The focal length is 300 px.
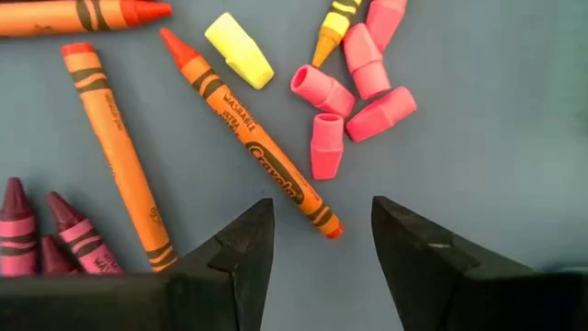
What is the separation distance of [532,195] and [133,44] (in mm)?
174

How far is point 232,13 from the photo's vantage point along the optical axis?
0.324ft

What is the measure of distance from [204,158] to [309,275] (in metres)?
0.062

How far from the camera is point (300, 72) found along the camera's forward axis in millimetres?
100

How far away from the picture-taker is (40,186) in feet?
0.317

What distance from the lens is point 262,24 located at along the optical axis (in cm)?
10.1

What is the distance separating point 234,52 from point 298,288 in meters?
0.092

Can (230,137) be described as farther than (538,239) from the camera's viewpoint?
No

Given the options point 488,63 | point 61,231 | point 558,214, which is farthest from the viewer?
point 558,214

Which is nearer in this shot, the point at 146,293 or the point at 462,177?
the point at 146,293

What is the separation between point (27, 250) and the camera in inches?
3.71

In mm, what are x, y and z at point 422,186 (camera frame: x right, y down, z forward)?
(54, 9, 124)

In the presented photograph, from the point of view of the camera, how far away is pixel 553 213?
140 mm

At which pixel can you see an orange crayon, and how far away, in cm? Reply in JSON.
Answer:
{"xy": [249, 138], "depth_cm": 10.1}

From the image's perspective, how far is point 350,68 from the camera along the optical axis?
10.4cm

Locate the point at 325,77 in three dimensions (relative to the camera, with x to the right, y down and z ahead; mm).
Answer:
(11, -29, 100)

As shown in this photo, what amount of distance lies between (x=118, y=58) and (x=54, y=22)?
17 mm

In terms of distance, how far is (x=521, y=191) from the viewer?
13.5 cm
